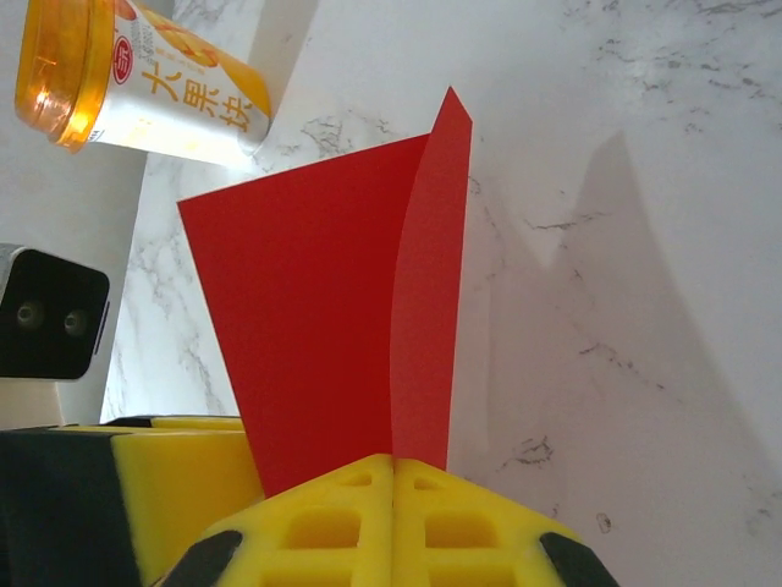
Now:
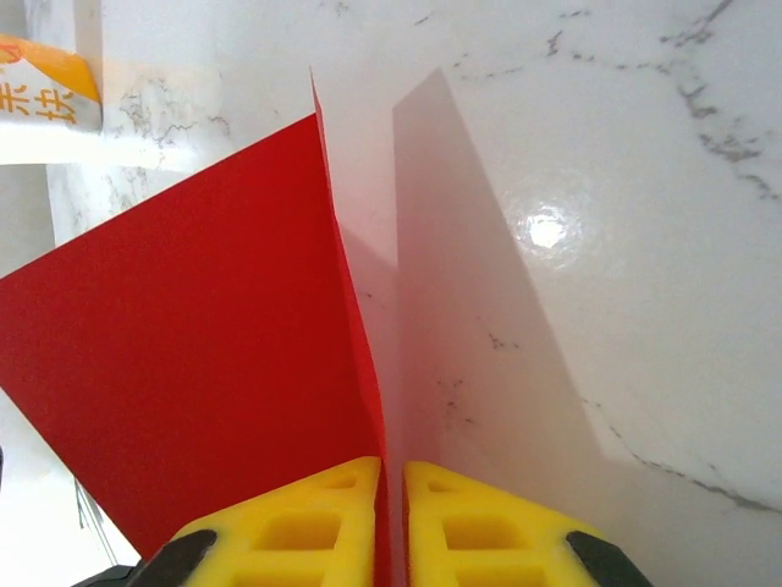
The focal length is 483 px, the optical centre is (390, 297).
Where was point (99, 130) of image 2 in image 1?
[261, 141]
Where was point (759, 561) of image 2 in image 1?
out of view
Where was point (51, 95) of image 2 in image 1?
[236, 103]
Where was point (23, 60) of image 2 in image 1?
[219, 66]
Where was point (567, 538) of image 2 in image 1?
on the gripper
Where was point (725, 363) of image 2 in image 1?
out of view
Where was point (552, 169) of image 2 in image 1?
out of view
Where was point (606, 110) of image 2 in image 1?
out of view
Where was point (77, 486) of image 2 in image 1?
hidden
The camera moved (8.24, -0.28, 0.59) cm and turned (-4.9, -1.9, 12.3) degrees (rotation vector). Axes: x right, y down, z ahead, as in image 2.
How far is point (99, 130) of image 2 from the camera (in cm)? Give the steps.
Same point in image 1: (261, 141)
Lens distortion: small
Without the rotation = (261, 141) rotated by (4.9, 1.9, -12.3) degrees = (239, 126)
Disparity in x = 239 - 99 = 140 px
Pixels from centre = 239 - 390 = -151 px
Depth = (focal length · move right - pixels from centre · move ahead) / disparity = (483 · 8.24 - (-151) · 0.59) / 140 = (3979.92 - (-89.09)) / 140 = 4069.01 / 140 = 29.1 cm
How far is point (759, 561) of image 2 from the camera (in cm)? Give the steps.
Same point in image 1: out of view, so can't triangulate
Depth ≈ 6.4 cm
